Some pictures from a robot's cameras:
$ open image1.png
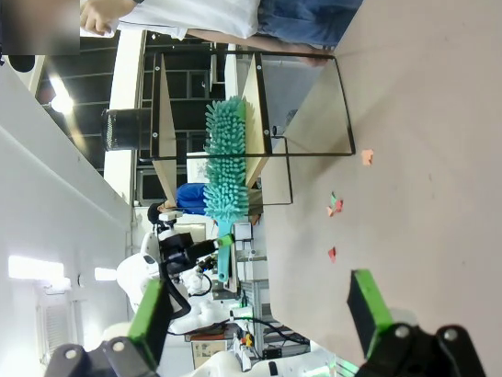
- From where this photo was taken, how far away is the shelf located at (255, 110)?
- 0.59 metres.
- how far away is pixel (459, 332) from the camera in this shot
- 0.09 metres.
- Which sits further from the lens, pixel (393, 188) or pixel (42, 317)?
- Pixel (42, 317).
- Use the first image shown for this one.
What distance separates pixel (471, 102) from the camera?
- 0.28 metres.
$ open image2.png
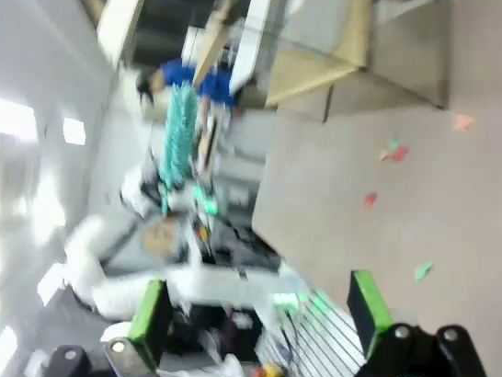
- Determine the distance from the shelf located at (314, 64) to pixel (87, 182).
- 5.28 metres.
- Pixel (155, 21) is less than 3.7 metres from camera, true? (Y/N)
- N.
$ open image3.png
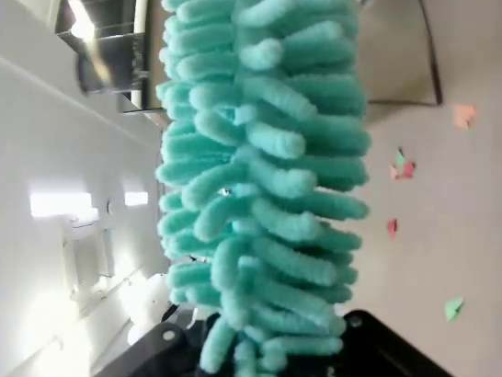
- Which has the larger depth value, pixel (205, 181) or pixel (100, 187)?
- Pixel (100, 187).
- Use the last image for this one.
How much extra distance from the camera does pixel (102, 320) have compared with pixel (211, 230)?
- 2.85 metres.
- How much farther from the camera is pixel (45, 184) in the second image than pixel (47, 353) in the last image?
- 1.35 metres.
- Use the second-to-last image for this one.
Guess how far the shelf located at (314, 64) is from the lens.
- 0.53 metres.
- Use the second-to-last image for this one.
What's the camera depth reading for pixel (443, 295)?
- 0.38 metres.
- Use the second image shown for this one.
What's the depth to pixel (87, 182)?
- 5.01 metres.
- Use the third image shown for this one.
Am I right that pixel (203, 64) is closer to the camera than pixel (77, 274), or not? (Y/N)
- Y.
